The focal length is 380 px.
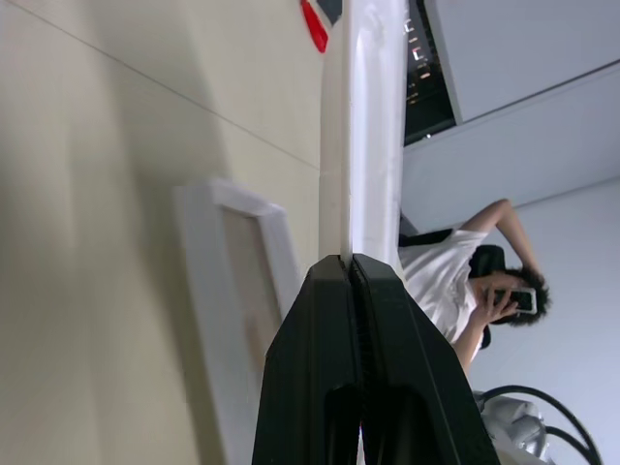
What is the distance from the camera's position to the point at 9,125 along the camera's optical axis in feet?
0.475

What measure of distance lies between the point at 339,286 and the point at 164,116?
198mm

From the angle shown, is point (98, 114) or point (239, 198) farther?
point (239, 198)

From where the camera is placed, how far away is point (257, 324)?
0.239 m

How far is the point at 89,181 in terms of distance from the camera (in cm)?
16.9

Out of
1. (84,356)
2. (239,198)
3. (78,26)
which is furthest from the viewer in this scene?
(239,198)

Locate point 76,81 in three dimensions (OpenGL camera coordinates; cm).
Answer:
(-11.2, 7.3, -18.0)

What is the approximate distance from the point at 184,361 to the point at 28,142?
0.116 m

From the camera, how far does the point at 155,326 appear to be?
0.575ft

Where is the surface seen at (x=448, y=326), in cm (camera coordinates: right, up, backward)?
(39.8, -26.9, -109.9)

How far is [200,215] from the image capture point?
22.4 centimetres

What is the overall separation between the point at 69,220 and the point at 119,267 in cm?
2.9

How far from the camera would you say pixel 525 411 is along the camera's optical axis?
287mm

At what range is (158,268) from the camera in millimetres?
187

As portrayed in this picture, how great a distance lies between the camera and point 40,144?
15.3cm

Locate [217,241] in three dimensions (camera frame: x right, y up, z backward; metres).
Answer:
(-0.056, -0.005, -0.230)

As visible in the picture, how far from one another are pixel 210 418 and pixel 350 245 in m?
0.133

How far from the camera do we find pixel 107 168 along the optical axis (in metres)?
0.179

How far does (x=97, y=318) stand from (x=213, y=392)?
0.070m

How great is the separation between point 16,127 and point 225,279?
0.121 metres

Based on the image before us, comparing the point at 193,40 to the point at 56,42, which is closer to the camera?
the point at 56,42

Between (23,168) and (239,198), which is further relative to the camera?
(239,198)

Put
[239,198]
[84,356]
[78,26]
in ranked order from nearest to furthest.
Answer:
[84,356] < [78,26] < [239,198]
